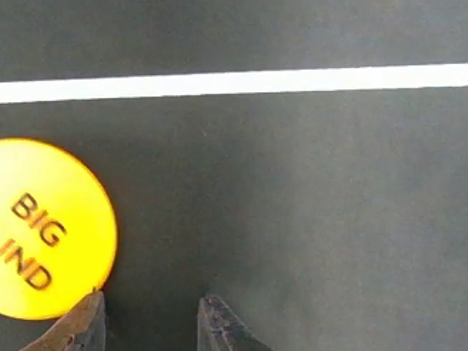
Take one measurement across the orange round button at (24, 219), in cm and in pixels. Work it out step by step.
Physical size ~ 4.8 cm
Endpoints: (24, 139), (24, 319)
Size in the image = 319 - 139 = 180 px
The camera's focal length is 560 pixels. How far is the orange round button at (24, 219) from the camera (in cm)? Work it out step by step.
Distance from the camera = focal length * physical size / size in the image = 560 * 4.8 / 180 = 14.9 cm
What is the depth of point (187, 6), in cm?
12.9
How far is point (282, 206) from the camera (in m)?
0.142
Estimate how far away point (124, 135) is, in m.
0.139
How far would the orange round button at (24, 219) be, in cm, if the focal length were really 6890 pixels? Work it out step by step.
Distance from the camera = focal length * physical size / size in the image = 6890 * 4.8 / 180 = 183.7 cm
